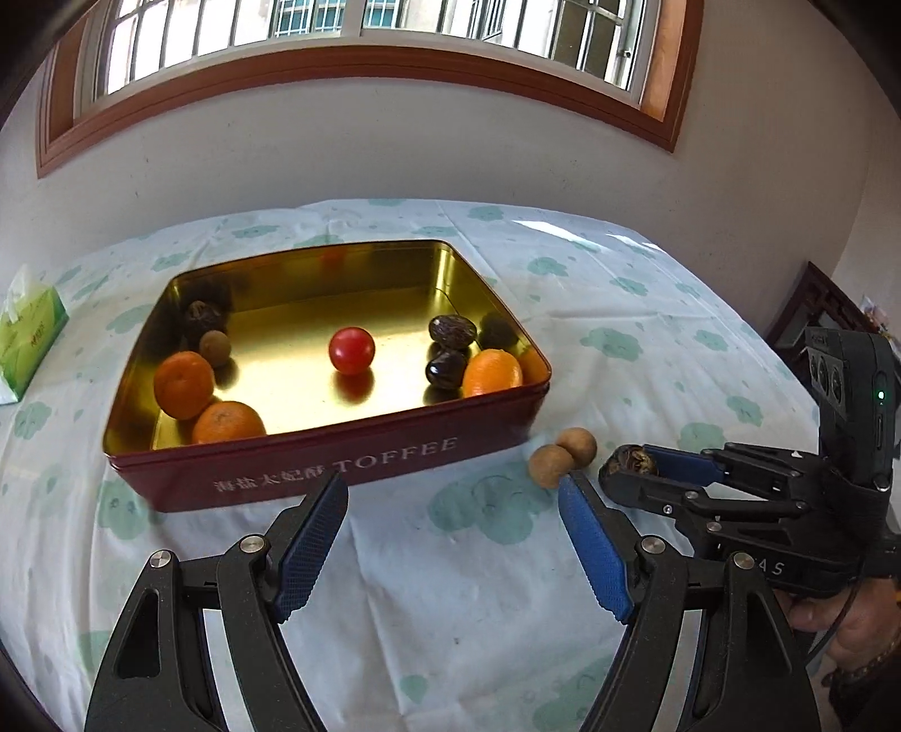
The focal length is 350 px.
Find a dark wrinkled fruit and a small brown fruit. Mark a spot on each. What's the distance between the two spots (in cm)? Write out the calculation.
Dark wrinkled fruit: pixel (455, 331), depth ~ 23.1 cm
Small brown fruit: pixel (549, 463), depth ~ 16.9 cm
Gap across the image ~ 8.9 cm
Depth gap = 23.1 - 16.9 = 6.2 cm
Straight-line distance = sqrt(gap across the image**2 + depth gap**2) = sqrt(8.9**2 + 6.2**2) = 10.8 cm
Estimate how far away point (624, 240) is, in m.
0.55
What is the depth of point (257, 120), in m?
0.40
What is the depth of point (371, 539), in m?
0.15
